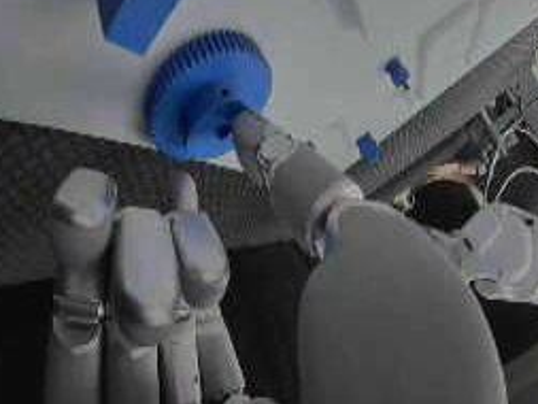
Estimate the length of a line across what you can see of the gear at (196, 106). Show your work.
Real span ≈ 5.5 cm
Opposite edges: (162, 150), (250, 38)
Span in pixels = sqrt((250 - 162)^2 + (150 - 38)^2) = 142 px
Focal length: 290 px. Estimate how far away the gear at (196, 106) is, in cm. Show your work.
Distance from the camera = focal length * real span / span in pixels = 290 * 5.5 / 142 = 11.2 cm
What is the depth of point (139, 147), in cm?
14.6
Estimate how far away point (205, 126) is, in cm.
11.5
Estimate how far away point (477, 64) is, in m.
0.273
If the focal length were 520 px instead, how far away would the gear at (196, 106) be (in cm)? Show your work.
Distance from the camera = focal length * real span / span in pixels = 520 * 5.5 / 142 = 20.1 cm
